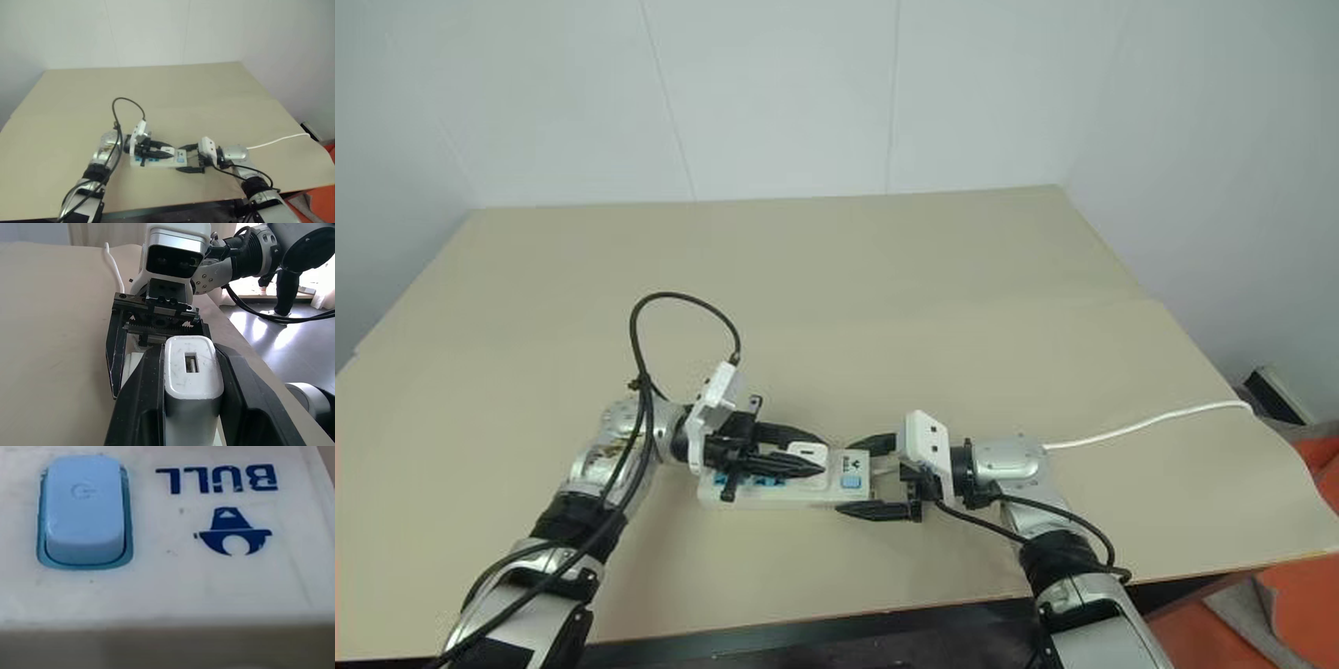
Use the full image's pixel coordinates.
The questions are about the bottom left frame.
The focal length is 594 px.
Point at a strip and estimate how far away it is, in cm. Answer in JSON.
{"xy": [159, 523], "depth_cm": 8.0}
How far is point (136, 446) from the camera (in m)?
0.090
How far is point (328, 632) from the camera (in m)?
0.070
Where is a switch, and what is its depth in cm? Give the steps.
Position in the image: (81, 507)
Opposite edges: (39, 511), (127, 511)
Span in pixels = 127 - 39 = 88 px
Physical span ~ 1.2 cm
Distance from the camera = focal length * physical span / span in pixels = 594 * 1.2 / 88 = 8.1 cm
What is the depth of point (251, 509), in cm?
8.2
